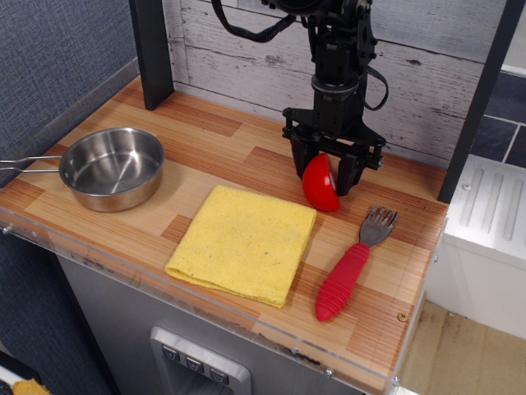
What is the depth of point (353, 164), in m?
0.443
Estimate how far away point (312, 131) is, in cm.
47.8
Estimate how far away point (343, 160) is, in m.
0.448
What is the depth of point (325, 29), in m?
0.423
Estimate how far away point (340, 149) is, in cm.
45.6
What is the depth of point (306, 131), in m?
0.470
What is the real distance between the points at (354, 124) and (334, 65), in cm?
6.8
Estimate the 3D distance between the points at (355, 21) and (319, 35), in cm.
4.8
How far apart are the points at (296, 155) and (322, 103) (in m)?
0.068
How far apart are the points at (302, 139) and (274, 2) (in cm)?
15.6
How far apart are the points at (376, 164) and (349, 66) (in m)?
0.091
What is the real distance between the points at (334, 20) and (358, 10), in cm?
2.9
